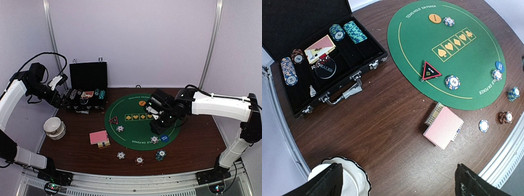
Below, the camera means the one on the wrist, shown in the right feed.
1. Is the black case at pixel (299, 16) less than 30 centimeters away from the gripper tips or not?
no
